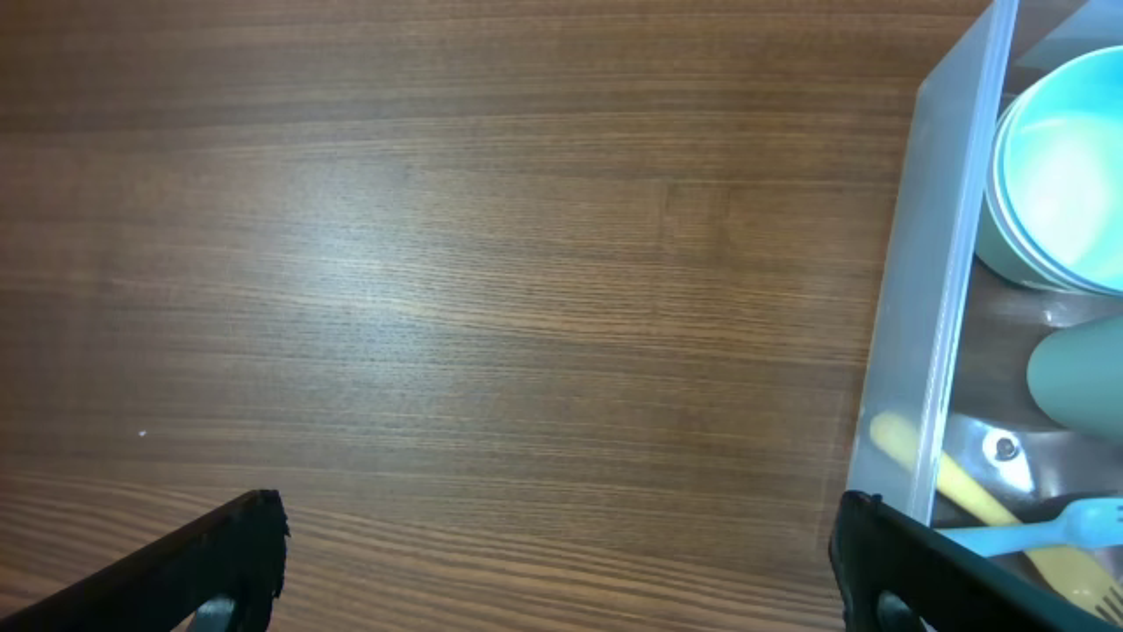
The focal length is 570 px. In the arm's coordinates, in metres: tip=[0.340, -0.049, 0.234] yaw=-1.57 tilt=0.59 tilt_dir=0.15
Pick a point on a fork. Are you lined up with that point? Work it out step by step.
Fork: pixel (1071, 569)
Spot straight below the gripper: (601, 427)
Error right in the image ≈ 0.246 m
Error up in the image ≈ -0.070 m
Image right, in the arm's axes = (cos(yaw), sin(yaw)) = (cos(-1.57), sin(-1.57)) = (0.001, -1.000)
Image up, in the arm's axes = (-sin(yaw), cos(yaw)) = (1.000, 0.001)
Move = error right * image right + error up * image up = 0.246 * (0.001, -1.000) + (-0.070) * (1.000, 0.001) = (-0.070, -0.246) m
New position = tip + move = (0.340, -0.049) + (-0.070, -0.246) = (0.270, -0.295) m
Distance to move = sqrt((-0.070)^2 + (-0.246)^2) = 0.256 m
Lined up (within 0.02 m)? 0.256 >= 0.02, so no
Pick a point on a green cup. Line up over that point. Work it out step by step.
Green cup: pixel (1074, 374)
Spot straight below the gripper: (601, 427)
Error right in the image ≈ 0.234 m
Error up in the image ≈ 0.030 m
Image right, in the arm's axes = (cos(yaw), sin(yaw)) = (cos(-1.57), sin(-1.57)) = (0.001, -1.000)
Image up, in the arm's axes = (-sin(yaw), cos(yaw)) = (1.000, 0.001)
Move = error right * image right + error up * image up = 0.234 * (0.001, -1.000) + 0.030 * (1.000, 0.001) = (0.030, -0.234) m
New position = tip + move = (0.340, -0.049) + (0.030, -0.234) = (0.370, -0.283) m
Distance to move = sqrt(0.030^2 + (-0.234)^2) = 0.236 m
Lined up before the move (within 0.02 m)? 0.236 >= 0.02, so no
